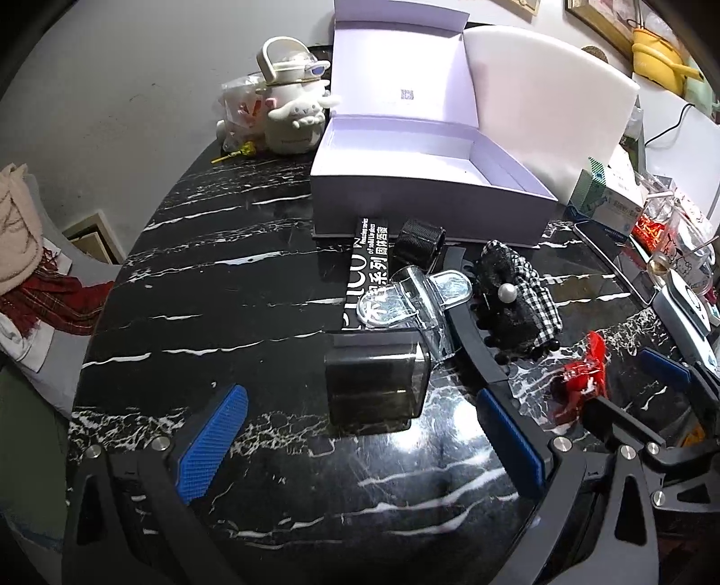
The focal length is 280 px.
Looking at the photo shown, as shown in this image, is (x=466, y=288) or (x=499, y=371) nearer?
(x=499, y=371)

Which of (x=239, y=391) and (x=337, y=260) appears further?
(x=337, y=260)

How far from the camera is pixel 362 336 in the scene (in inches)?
4.54

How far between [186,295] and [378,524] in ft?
0.666

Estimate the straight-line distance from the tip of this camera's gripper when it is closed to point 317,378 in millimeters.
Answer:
31

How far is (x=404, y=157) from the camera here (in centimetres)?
35.4

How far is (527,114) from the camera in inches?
10.40

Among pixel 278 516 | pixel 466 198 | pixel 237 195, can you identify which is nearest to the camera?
pixel 278 516

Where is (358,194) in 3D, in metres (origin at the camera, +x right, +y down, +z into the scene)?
(0.000, -0.085, 0.201)

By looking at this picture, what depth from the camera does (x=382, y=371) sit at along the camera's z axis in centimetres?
11.0

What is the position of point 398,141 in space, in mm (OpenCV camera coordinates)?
(59, -241, 355)

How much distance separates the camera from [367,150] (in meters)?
0.366

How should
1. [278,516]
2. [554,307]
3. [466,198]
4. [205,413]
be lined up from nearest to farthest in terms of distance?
[205,413]
[278,516]
[554,307]
[466,198]

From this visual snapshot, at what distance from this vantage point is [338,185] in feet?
0.639

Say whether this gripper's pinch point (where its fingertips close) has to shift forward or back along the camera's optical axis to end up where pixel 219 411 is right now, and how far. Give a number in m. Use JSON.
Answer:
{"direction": "back", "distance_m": 0.047}

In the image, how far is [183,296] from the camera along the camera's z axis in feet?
0.615

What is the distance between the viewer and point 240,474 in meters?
0.113

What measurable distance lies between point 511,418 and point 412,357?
0.154 ft

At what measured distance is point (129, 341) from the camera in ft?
0.518

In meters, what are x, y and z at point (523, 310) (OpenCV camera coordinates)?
(0.096, 0.004, 0.140)

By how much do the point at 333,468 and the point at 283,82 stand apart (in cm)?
41.6

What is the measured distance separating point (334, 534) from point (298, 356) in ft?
0.337

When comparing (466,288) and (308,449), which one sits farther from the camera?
(466,288)

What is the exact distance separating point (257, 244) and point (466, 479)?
0.232 m

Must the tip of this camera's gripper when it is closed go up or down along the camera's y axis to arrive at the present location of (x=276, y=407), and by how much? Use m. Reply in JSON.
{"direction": "down", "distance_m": 0.021}

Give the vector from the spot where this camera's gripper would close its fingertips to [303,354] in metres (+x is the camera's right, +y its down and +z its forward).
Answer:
(-0.033, -0.005, 0.030)

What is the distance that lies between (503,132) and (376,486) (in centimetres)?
44.3
